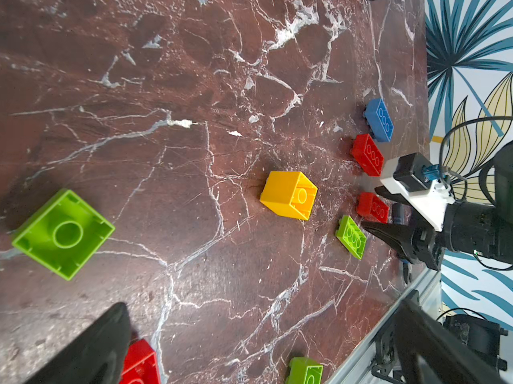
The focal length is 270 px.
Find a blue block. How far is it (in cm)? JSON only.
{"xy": [376, 113], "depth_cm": 41.4}
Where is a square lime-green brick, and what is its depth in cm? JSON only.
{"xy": [64, 233], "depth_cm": 14.2}
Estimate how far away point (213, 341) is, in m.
0.227
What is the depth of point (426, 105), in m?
0.684
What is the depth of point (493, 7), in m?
0.631
